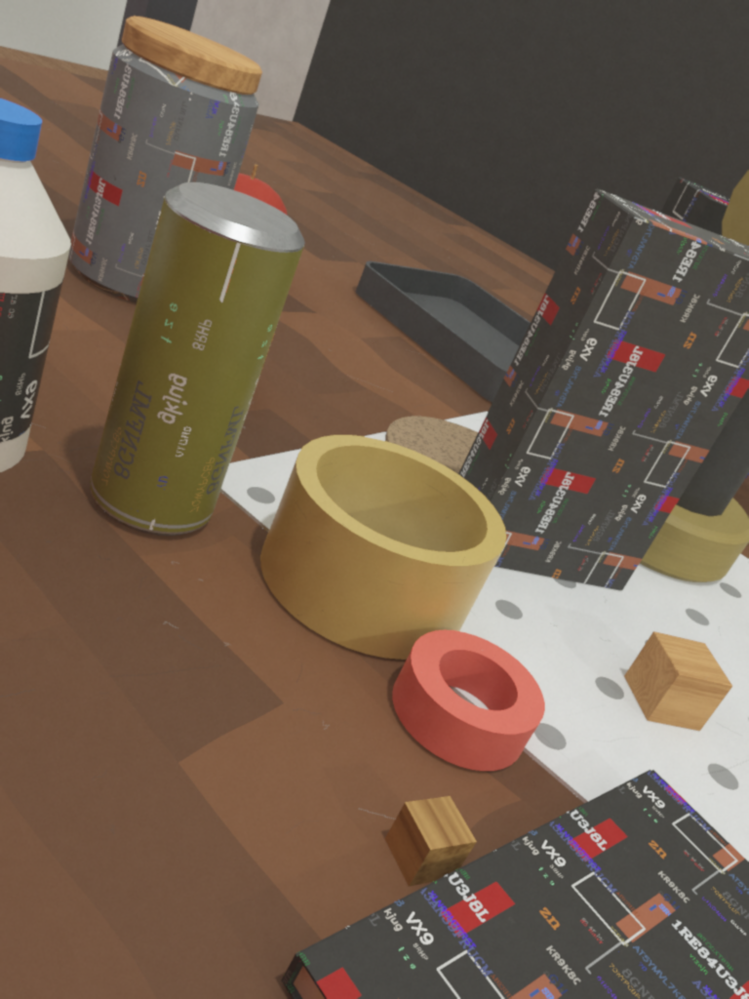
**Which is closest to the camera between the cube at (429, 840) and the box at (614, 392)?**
cube

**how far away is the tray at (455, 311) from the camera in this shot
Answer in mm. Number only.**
819

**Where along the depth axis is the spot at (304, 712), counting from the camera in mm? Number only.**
332

